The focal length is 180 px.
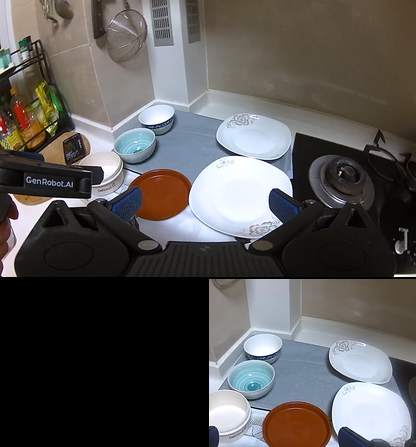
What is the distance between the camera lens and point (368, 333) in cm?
69.7

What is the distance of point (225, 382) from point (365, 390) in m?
0.373

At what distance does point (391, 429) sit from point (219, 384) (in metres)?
0.461

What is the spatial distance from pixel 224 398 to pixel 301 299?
0.467 metres

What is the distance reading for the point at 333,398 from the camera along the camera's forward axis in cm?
45.9

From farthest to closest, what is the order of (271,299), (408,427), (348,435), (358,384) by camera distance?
(271,299) → (358,384) → (408,427) → (348,435)

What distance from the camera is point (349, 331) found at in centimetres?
70.5

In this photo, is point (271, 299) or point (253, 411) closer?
point (253, 411)

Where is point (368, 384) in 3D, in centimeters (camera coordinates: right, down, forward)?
(14.7, 5.2, 46.4)

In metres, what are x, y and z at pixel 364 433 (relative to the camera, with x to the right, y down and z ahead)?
(0.121, 0.152, 0.374)

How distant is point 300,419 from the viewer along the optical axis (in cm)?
38.8

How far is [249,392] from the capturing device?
384 mm

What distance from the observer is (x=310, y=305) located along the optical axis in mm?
678

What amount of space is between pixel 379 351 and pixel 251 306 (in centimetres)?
46.1

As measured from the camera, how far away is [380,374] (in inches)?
21.68

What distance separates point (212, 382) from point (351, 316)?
0.537 m

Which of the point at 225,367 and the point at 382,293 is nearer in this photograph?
the point at 225,367

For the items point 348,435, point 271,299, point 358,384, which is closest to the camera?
point 348,435

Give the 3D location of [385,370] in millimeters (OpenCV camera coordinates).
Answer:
(237, 18, 556)

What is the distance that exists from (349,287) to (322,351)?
25.8 cm

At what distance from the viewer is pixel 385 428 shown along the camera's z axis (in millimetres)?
391

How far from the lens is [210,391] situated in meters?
0.428

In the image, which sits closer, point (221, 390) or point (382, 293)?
point (221, 390)
